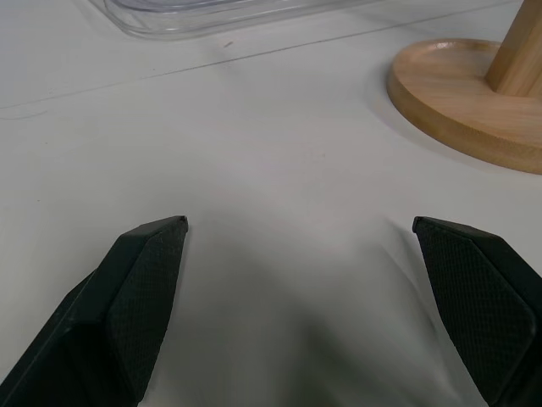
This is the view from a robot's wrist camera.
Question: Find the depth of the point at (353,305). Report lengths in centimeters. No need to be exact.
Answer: 10 centimeters

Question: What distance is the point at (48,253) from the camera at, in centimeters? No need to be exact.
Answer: 10 centimeters

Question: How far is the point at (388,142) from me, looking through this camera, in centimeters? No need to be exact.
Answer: 16 centimeters

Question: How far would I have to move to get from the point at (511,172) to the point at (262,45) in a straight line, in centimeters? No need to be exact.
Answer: 16 centimeters

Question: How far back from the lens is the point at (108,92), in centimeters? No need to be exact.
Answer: 17 centimeters

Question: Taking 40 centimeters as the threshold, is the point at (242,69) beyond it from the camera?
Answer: No

